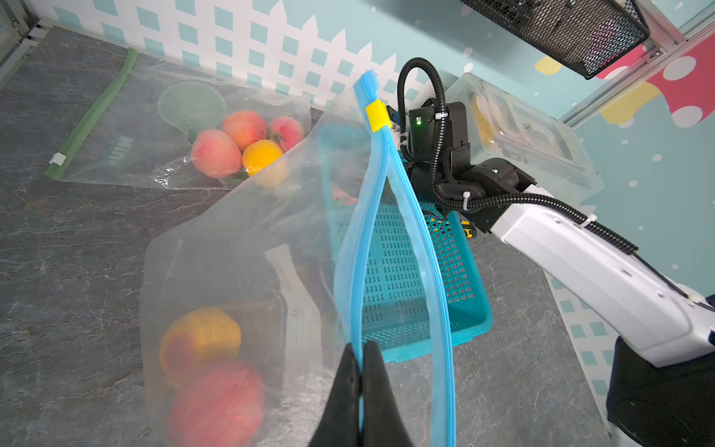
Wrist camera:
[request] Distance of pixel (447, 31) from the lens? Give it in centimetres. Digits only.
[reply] 52.4
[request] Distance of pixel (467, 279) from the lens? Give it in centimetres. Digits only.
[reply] 43.8
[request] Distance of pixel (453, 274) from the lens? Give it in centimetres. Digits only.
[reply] 46.3
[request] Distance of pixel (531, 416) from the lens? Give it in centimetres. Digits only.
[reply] 47.8
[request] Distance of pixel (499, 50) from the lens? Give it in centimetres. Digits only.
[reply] 57.2
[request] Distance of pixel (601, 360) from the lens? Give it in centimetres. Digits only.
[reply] 59.5
